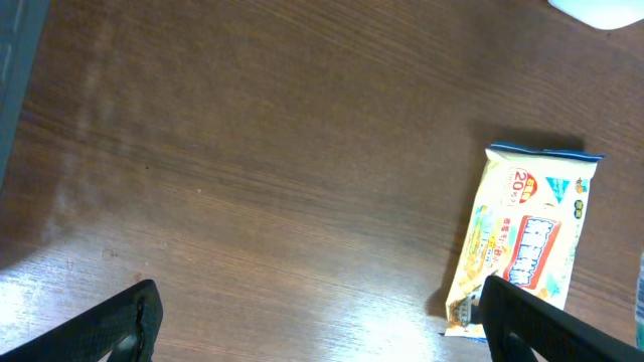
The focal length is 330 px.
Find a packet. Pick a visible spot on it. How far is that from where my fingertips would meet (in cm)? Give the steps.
Where the fingertips would meet: at (320, 297), depth ≈ 9.5 cm
Packet: at (530, 201), depth ≈ 32.7 cm
Ahead = object depth - fingertip depth = 32.7 - 9.5 = 23.2 cm
Right of the fingertips ≈ 21.0 cm
Down from the fingertips ≈ -1.4 cm
Distance = √(ahead² + right² + down²) = √(23.2² + 21.0² + (-1.4)²) = 31.3 cm
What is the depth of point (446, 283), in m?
0.370
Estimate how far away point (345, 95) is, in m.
0.320
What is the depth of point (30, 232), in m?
0.300
